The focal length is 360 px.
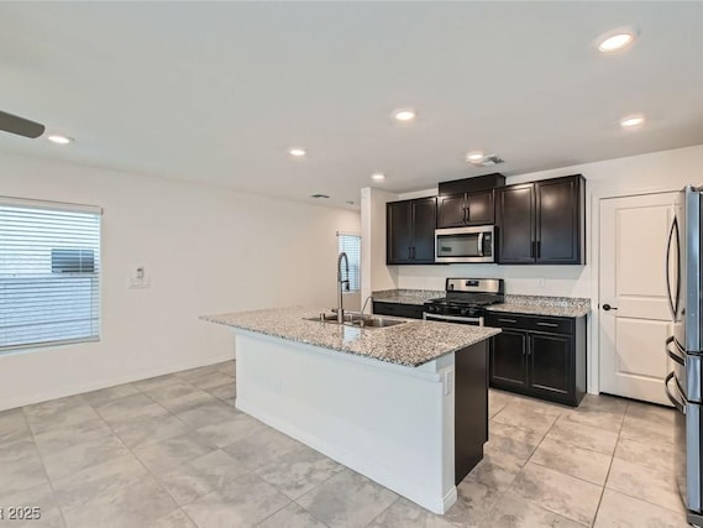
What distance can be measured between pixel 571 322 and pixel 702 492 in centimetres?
161

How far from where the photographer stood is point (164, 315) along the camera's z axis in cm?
456

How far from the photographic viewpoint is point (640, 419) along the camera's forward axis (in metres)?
3.03

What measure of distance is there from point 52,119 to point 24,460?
2.42 metres

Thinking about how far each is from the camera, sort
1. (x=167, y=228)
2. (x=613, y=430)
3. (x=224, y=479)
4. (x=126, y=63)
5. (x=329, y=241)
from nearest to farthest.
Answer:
(x=126, y=63) → (x=224, y=479) → (x=613, y=430) → (x=167, y=228) → (x=329, y=241)

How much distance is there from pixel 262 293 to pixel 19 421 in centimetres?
289

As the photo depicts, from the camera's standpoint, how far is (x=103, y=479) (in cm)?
236

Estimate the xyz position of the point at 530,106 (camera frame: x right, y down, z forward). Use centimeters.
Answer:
(117, -103, 230)

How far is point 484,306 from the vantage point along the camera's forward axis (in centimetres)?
386

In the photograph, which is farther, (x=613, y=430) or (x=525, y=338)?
(x=525, y=338)

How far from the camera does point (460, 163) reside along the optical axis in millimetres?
3683

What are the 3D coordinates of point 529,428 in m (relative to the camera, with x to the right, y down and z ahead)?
(1.48, 1.36, 2.91)

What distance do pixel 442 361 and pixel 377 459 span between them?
2.70 feet

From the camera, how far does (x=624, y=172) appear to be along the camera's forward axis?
3431 millimetres

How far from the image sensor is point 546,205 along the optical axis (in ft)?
12.1

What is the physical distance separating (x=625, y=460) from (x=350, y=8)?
3.19 meters

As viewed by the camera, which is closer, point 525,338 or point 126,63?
point 126,63

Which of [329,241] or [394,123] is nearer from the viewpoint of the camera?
[394,123]

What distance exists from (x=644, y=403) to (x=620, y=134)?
255 cm

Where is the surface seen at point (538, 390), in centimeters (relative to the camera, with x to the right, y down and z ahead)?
(184, 124, 346)

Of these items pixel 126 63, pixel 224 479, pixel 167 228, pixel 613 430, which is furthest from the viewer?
pixel 167 228

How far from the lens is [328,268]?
6.49 meters

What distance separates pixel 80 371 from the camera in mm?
3977
